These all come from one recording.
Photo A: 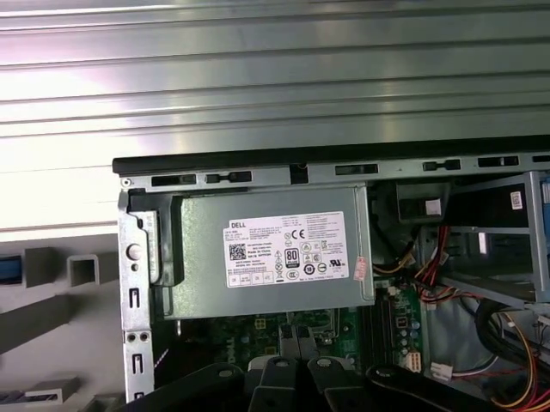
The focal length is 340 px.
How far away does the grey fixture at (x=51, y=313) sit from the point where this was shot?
13.0 in
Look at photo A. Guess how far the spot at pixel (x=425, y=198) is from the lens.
8.8 in
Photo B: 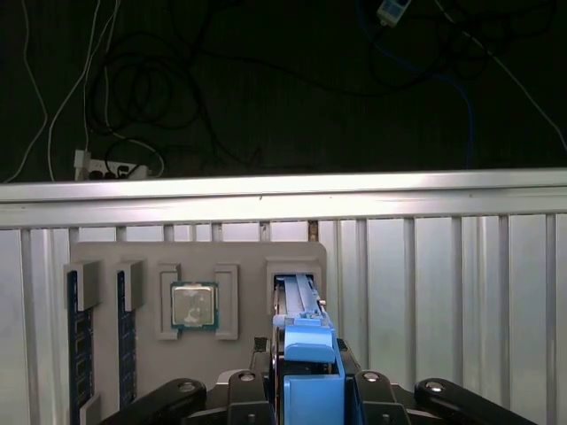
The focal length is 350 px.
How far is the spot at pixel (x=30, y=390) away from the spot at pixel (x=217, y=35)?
42.8 in
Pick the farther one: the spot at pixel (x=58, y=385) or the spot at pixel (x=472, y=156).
the spot at pixel (x=472, y=156)
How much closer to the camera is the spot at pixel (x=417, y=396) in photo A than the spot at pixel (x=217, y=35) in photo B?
39.8 in
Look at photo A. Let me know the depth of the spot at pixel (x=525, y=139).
8.5 in
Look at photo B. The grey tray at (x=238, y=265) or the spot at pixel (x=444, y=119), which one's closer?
the grey tray at (x=238, y=265)
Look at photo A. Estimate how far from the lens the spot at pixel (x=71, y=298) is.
14.2 in
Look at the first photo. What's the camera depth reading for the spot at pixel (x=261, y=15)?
15.2 in
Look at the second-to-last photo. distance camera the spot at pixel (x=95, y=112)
14.8 in
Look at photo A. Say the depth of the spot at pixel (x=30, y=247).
14.3 in
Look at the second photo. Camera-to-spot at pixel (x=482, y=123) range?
44.2 in
